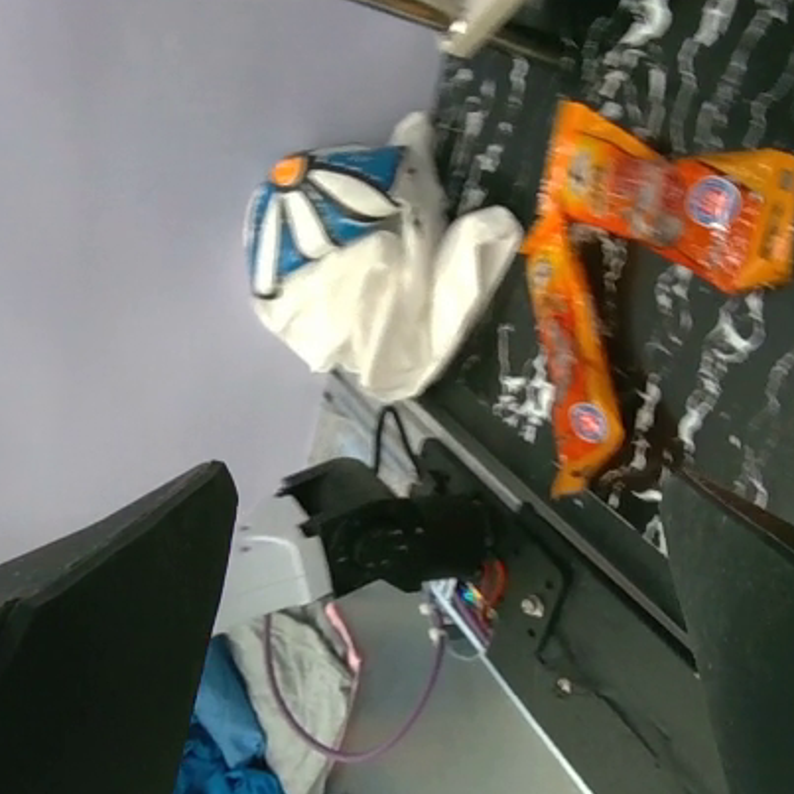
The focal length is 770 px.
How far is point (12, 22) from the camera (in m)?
0.561
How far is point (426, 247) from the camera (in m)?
0.602
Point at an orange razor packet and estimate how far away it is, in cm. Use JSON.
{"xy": [588, 428], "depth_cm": 46.8}
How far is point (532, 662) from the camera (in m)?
0.532
